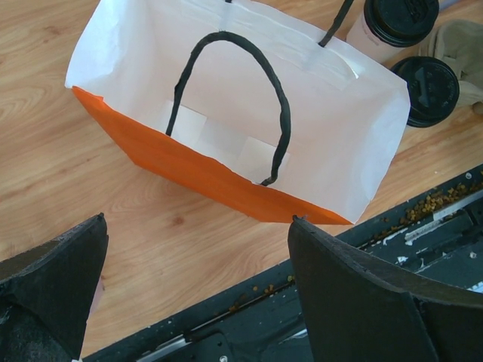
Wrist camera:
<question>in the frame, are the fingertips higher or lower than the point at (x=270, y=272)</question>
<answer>The fingertips are higher in the frame.</answer>
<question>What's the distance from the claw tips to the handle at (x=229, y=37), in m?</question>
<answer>Distance is 0.187 meters.</answer>
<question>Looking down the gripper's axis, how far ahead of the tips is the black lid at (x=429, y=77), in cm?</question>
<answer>About 26.5 centimeters along the axis.</answer>
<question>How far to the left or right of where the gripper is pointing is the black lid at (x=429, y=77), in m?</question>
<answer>Probably 0.276 meters right.</answer>
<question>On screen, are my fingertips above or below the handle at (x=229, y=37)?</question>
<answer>The fingertips appear below the handle at (x=229, y=37) in the picture.</answer>
